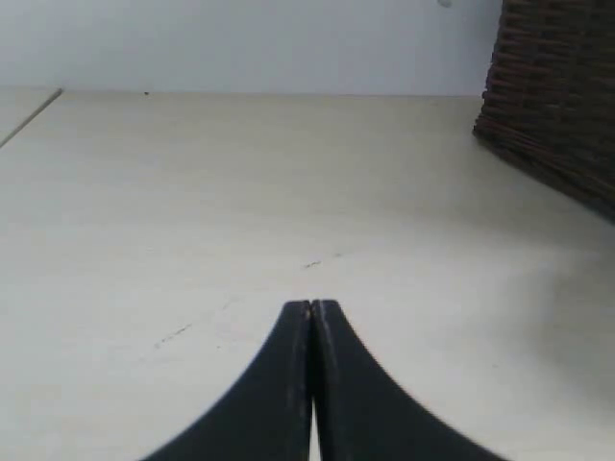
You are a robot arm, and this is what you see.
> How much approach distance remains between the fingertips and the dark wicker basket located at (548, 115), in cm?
36.5
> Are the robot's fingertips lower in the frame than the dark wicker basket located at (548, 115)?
yes
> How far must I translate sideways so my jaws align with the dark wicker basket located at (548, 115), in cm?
right by 23.4
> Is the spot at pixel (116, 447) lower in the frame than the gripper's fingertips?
yes
